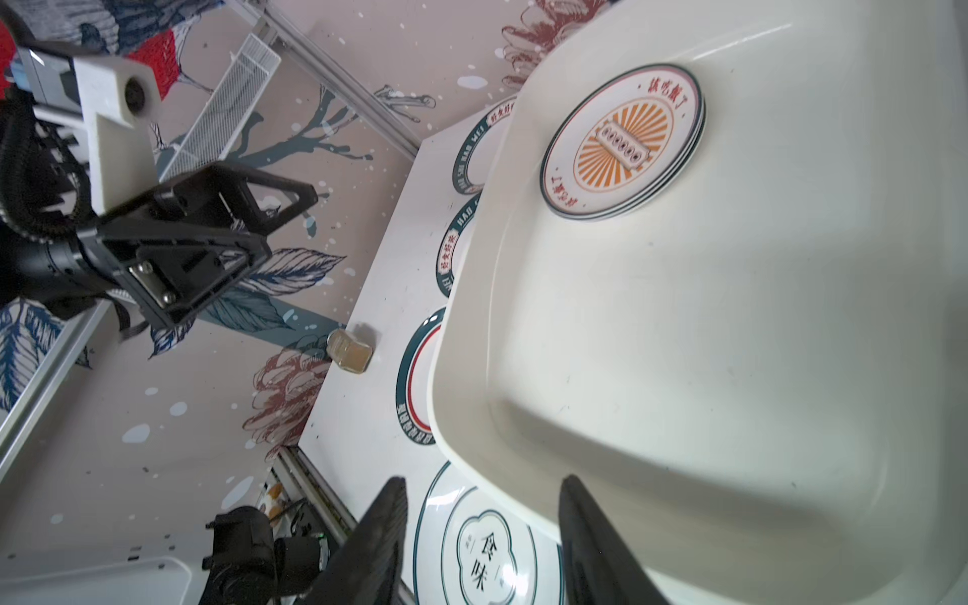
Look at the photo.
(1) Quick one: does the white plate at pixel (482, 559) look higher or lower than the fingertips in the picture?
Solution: lower
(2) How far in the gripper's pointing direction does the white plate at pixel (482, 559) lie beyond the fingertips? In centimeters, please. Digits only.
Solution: 12.3
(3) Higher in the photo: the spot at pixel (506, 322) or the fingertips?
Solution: the spot at pixel (506, 322)
